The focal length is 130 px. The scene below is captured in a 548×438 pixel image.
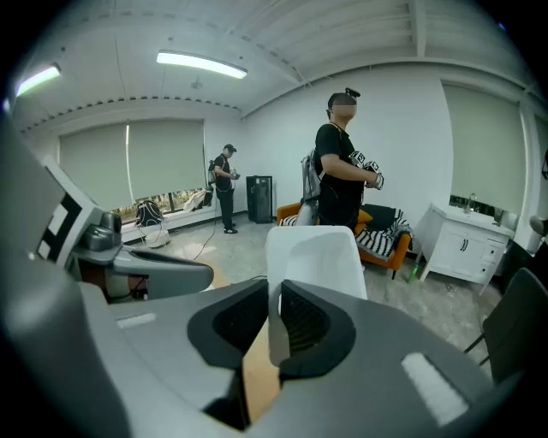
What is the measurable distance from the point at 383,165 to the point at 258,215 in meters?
2.391

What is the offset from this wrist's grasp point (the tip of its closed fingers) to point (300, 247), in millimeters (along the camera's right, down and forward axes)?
(30, -23, 15)

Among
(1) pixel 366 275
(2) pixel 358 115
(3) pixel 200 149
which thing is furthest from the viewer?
(3) pixel 200 149

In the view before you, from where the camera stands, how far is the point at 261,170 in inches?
116.07

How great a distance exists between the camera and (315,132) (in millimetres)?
1846

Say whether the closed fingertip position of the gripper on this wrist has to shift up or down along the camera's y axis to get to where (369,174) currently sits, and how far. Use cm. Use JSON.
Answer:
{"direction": "up", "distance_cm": 28.9}

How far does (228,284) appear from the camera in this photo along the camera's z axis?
24.81 inches

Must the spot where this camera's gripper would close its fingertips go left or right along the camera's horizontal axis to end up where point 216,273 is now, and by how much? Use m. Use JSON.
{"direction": "left", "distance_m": 0.367}

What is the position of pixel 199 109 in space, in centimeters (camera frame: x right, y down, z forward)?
(-176.4, -244.9, 218.2)

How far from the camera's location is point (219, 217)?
3.148m

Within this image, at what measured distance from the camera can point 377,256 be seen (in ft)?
3.471

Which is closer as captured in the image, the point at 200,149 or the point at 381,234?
the point at 381,234

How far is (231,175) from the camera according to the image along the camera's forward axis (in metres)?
2.030

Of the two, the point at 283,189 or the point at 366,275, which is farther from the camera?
the point at 283,189

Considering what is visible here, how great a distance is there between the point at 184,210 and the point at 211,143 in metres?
1.694

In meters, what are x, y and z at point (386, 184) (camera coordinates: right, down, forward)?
(1.419, -0.423, 1.356)

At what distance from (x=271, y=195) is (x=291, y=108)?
5.861ft

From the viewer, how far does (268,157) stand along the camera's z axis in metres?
2.697

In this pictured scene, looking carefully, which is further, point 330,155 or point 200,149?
point 200,149

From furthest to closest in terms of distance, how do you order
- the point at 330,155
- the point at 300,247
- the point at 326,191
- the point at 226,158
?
the point at 226,158 → the point at 326,191 → the point at 330,155 → the point at 300,247

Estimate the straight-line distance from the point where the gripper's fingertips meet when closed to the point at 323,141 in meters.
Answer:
0.811

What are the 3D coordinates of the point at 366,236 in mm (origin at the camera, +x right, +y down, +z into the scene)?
(969, 213, 1225)

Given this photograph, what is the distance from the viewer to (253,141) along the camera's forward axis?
2.911 m

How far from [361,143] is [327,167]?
1366 millimetres

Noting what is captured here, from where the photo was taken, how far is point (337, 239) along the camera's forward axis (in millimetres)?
119

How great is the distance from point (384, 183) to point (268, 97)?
105.65 inches

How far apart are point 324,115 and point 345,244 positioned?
2.333 m
